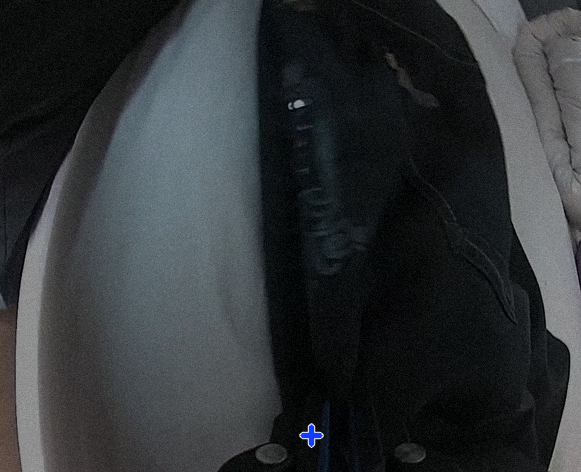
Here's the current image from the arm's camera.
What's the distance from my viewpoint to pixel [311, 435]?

0.083m

